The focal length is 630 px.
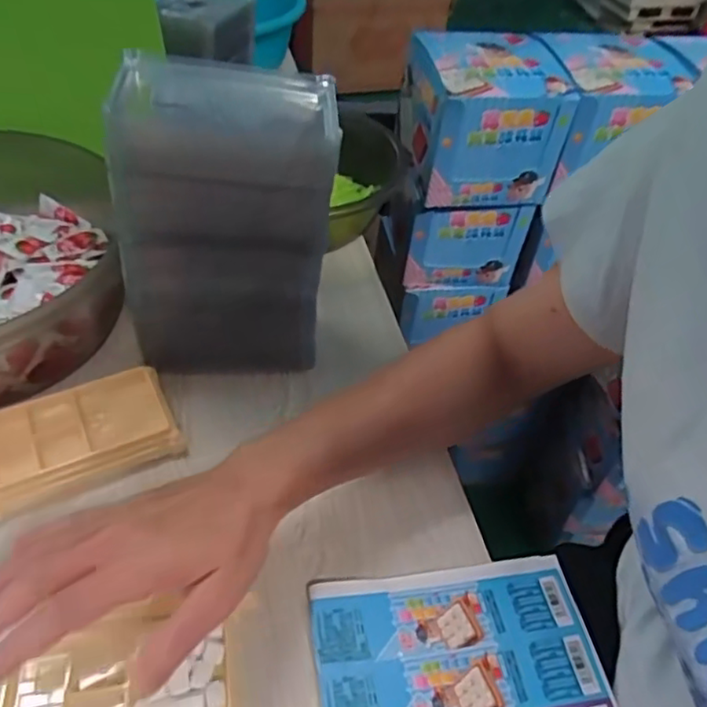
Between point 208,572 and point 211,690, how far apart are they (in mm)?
88

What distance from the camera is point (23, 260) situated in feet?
1.87

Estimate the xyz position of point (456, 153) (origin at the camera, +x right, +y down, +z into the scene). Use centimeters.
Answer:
(11.3, -21.9, 69.2)

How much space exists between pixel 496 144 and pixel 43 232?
47.5cm

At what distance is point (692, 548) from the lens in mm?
270

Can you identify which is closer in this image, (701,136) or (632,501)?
(701,136)

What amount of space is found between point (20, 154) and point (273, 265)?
33.4cm

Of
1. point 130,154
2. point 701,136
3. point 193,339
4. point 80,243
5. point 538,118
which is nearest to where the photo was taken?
point 701,136

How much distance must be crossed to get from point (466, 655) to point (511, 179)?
52.8cm

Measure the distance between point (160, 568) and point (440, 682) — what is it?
0.609ft

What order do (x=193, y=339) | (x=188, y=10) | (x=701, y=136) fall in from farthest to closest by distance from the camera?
(x=188, y=10) > (x=193, y=339) > (x=701, y=136)

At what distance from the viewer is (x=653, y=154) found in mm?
290

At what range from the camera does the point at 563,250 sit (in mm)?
370

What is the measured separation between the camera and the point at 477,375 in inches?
16.43

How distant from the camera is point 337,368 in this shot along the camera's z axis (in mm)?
548

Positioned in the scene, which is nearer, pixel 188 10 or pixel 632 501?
pixel 632 501

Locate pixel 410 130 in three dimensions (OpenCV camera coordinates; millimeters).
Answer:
(68, -268, 756)

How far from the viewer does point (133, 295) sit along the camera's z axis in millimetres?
474

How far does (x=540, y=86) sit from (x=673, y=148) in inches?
17.87

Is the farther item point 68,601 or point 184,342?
point 184,342

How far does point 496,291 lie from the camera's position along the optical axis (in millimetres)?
859

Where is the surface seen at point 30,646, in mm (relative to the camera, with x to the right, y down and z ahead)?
(-151, 136, 294)

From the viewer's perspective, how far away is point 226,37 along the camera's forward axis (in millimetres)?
714
